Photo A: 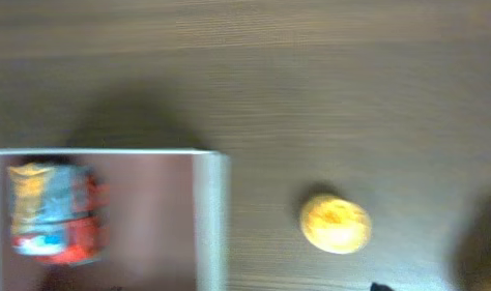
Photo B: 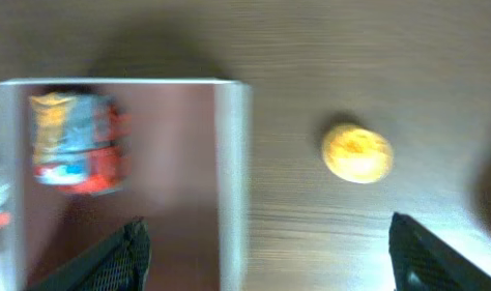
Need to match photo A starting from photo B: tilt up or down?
up
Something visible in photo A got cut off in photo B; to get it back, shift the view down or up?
up
